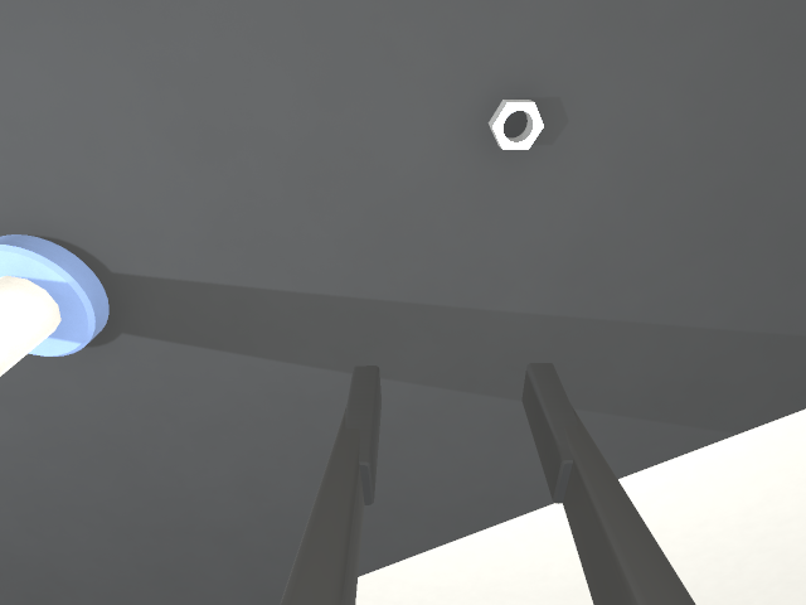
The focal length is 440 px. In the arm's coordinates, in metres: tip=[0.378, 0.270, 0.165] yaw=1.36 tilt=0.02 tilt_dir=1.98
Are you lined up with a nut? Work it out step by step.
Nut: pixel (528, 131)
Spot straight below the gripper: (424, 195)
Error right in the picture ≈ 0.060 m
Error up in the picture ≈ 0.038 m
Picture right, in the arm's axes = (cos(yaw), sin(yaw)) = (cos(1.36), sin(1.36)) = (0.209, 0.978)
Picture up, in the arm's axes = (-sin(yaw), cos(yaw)) = (-0.978, 0.209)
Move = error right · picture right + error up · picture up = 0.060 · (0.209, 0.978) + 0.038 · (-0.978, 0.209) = (-0.025, 0.067) m
New position = tip + move = (0.378, 0.270) + (-0.025, 0.067) = (0.353, 0.337) m
Length of the move = √((-0.025)² + 0.067²) = 0.072 m
Lined up (within 0.02 m)? 0.072 ≥ 0.02, so no
